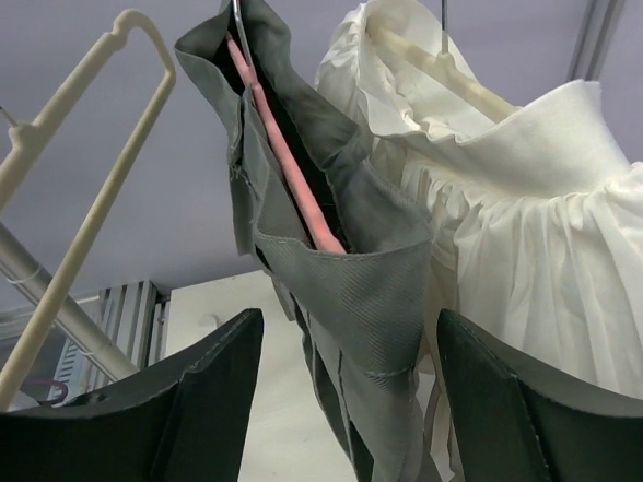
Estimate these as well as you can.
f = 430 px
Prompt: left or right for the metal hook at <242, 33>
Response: Hmm, left.

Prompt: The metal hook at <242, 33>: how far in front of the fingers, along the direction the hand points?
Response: About 22.3 cm along the axis.

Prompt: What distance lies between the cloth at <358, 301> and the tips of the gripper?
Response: 3.1 cm, roughly.

